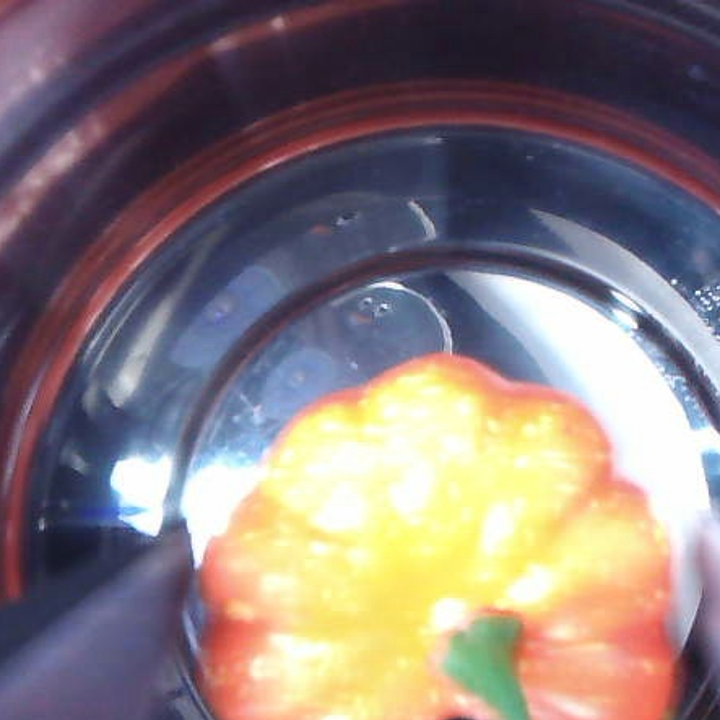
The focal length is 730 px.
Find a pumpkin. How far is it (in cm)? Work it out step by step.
Pixel: (436, 561)
Edge pixels: (202, 566), (670, 566)
Span in pixels = 670 - 202 = 468 px
True span ≈ 7.1 cm
Depth = focal length × true span / span in pixels = 730 × 7.1 / 468 = 11.1 cm
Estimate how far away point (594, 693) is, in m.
0.106
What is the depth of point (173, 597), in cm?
11.7
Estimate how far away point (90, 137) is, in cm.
12.2
